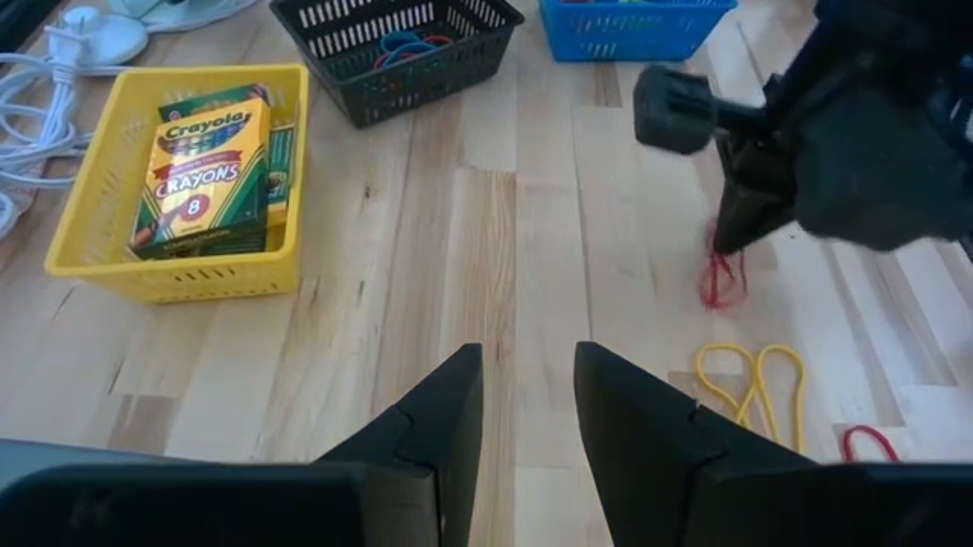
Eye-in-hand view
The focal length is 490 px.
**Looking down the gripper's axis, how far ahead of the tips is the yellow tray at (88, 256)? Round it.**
0.14 m.

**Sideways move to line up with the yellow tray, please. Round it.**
0.22 m to the left.

